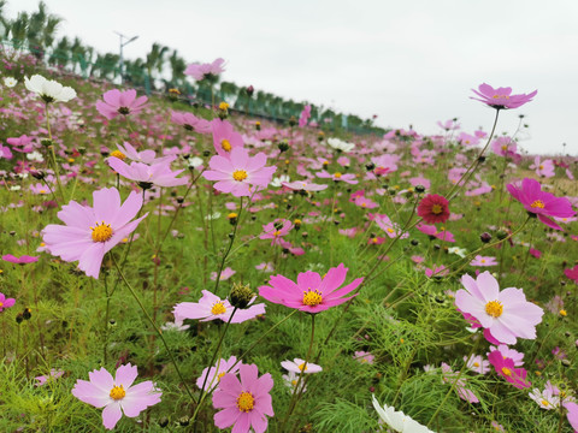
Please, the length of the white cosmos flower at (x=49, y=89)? 0.067 metres
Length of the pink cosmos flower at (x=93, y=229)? 0.081 metres
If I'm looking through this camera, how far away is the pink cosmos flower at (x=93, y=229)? 0.314 metres
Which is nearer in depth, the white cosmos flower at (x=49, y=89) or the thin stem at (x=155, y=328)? The thin stem
